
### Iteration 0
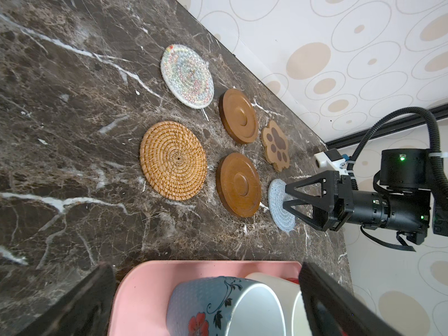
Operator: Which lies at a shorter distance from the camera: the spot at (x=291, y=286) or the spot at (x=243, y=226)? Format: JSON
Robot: {"result": "spot at (x=291, y=286)"}

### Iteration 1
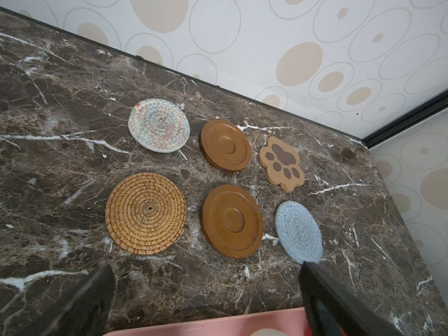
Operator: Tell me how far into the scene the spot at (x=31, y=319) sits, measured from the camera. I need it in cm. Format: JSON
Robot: {"result_cm": 16.2}
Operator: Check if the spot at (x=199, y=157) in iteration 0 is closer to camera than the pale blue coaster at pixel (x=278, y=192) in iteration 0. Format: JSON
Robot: {"result": true}
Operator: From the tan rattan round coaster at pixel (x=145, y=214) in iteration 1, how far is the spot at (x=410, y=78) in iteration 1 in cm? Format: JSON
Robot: {"result_cm": 70.6}
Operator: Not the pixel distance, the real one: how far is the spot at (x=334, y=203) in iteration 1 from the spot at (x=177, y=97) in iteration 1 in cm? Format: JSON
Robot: {"result_cm": 41.3}
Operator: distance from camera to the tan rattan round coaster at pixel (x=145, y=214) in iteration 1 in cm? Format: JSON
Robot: {"result_cm": 24.7}
